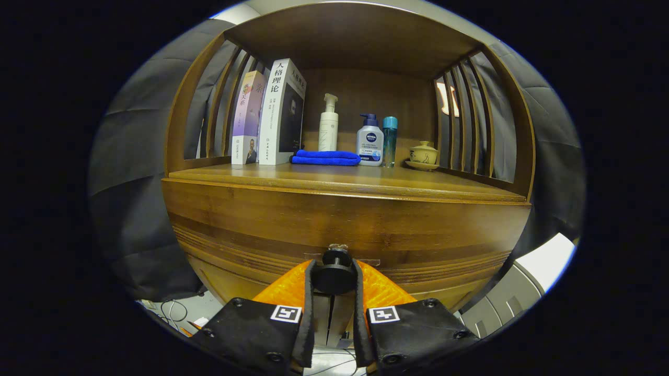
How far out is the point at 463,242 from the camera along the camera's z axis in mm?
146

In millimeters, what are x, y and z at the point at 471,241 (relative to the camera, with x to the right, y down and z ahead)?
(151, 60, 145)

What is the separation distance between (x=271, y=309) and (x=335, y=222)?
3.95 inches

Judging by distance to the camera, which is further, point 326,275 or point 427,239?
point 427,239

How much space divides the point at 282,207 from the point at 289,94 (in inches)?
11.68

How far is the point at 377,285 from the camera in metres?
0.10

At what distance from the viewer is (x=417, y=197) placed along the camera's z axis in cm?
14.5

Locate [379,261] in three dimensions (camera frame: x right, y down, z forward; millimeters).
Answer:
(40, 75, 153)

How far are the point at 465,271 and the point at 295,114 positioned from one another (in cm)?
46.2

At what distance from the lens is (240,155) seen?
282 mm

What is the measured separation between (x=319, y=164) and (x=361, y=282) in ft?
0.87

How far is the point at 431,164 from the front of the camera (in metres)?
0.37

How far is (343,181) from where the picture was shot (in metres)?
0.16

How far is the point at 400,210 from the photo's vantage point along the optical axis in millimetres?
143

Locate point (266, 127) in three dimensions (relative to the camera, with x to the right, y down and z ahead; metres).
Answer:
(-0.130, -0.140, 0.270)

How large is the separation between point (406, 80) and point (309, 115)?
355mm

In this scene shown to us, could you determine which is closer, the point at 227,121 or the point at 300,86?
the point at 227,121

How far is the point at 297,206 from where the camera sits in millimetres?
149

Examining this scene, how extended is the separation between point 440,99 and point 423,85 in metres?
0.09

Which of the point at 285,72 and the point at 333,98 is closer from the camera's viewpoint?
the point at 285,72

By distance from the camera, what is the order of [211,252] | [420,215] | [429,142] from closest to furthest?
1. [420,215]
2. [211,252]
3. [429,142]

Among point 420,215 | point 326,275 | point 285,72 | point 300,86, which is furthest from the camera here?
point 300,86

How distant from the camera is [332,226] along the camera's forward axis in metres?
0.15
